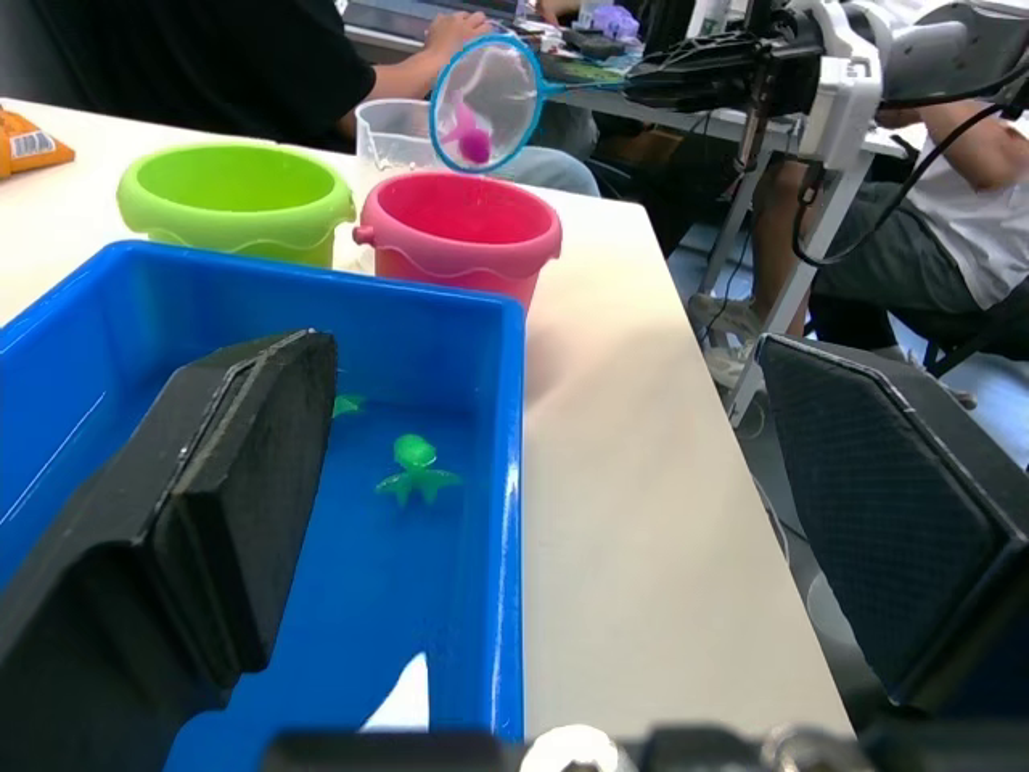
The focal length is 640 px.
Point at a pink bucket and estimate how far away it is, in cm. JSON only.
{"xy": [430, 216], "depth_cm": 41.2}
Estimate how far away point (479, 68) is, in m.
0.408
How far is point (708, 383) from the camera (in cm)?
44.4
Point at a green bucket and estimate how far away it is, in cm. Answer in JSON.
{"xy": [245, 200], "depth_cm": 40.0}
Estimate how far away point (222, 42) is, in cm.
85.8
